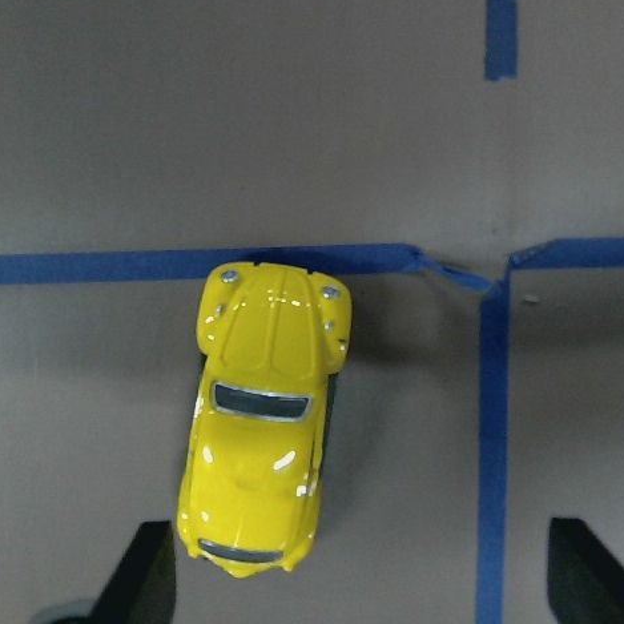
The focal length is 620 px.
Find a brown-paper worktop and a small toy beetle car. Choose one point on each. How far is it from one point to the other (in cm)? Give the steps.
Brown-paper worktop: at (48, 131), depth ≈ 20.3 cm
Small toy beetle car: at (264, 430), depth ≈ 18.3 cm
Gap across the image ≈ 12.0 cm
Depth gap = 20.3 - 18.3 = 2.0 cm
Distance = √(gap across the image² + depth gap²) = √(12.0² + 2.0²) = 12.2 cm
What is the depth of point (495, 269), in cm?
21.1
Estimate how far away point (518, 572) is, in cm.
23.2
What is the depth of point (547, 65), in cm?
19.9
